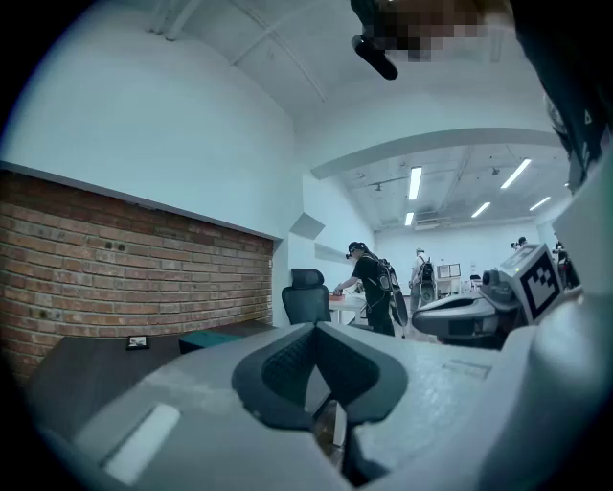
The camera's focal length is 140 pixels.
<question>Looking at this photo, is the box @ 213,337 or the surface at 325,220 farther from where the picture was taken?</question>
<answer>Between the surface at 325,220 and the box @ 213,337, the one that lies farther from the camera is the surface at 325,220.</answer>
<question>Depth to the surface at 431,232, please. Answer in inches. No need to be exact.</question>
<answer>From the lens, the surface at 431,232 is about 152in away.</answer>
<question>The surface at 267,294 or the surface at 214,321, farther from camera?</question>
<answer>From the camera's viewpoint, the farther of the surface at 267,294 and the surface at 214,321 is the surface at 267,294.</answer>
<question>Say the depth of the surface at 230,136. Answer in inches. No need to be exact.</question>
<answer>From the lens, the surface at 230,136 is about 31in away.</answer>
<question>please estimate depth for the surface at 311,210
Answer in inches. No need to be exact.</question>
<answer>The surface at 311,210 sits 48in from the camera.</answer>
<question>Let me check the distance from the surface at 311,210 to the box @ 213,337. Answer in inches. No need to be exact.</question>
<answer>A string stretched from the surface at 311,210 to the box @ 213,337 would measure 43in.</answer>
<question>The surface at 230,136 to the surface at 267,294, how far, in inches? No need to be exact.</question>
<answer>The direct distance between the surface at 230,136 and the surface at 267,294 works out to 49in.</answer>
